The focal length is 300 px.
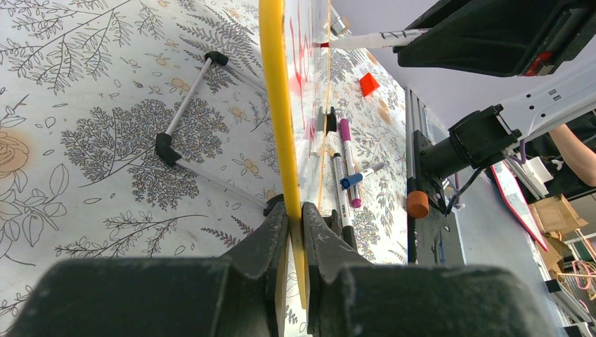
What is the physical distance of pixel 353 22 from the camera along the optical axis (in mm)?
723

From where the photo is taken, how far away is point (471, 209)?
627 mm

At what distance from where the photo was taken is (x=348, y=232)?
1.017 ft

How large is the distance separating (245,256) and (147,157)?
16.7 cm

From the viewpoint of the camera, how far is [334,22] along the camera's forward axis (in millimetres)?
616

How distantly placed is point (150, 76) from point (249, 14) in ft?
0.749

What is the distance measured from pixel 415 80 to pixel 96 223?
31.22 inches

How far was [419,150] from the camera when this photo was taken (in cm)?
56.6

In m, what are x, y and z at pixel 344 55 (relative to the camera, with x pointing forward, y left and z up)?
(0.598, -0.088, 0.232)

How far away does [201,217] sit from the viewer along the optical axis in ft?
0.716

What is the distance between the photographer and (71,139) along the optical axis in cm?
18.7

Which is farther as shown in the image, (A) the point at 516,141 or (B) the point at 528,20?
(A) the point at 516,141

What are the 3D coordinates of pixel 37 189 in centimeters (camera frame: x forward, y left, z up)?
(16.2, 14.2, -1.0)

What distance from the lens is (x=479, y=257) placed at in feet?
1.724

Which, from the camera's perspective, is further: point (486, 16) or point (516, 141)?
point (516, 141)

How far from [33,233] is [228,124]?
0.168m

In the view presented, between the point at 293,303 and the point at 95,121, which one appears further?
the point at 293,303

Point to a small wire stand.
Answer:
[188, 98]
